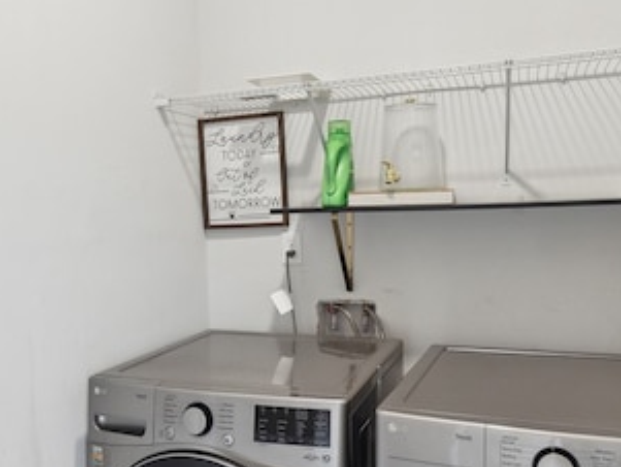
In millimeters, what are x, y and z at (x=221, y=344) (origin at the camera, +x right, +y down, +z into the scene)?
(-282, 348, 1940)

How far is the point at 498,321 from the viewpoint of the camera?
191 cm

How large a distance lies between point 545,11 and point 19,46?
1.39 m

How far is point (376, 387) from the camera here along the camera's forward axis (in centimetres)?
157

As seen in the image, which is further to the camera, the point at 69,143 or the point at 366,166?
the point at 366,166

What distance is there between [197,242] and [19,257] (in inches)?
33.0

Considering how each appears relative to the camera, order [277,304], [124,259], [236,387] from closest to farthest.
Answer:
[236,387] < [124,259] < [277,304]

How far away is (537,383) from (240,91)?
1.17 metres

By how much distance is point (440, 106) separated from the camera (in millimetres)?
1958

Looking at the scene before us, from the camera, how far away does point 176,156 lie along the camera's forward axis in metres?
2.04

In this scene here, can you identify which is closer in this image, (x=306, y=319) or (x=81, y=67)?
(x=81, y=67)

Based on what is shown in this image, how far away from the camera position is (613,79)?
1839 millimetres

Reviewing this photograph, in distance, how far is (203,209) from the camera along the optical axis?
2.16 metres

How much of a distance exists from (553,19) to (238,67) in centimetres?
95

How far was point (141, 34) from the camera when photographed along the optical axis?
1869 millimetres

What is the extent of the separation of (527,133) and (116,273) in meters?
1.22

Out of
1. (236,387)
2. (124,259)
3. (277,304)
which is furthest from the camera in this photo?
(277,304)

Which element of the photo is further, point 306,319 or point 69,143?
point 306,319

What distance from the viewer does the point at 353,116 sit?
2.05 m

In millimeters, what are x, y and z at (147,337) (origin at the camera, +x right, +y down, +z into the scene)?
(-482, 307, 1798)

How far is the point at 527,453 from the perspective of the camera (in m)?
1.13

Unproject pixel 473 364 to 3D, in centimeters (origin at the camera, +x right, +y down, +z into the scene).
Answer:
(42, 35, 169)

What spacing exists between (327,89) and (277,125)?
0.73 feet
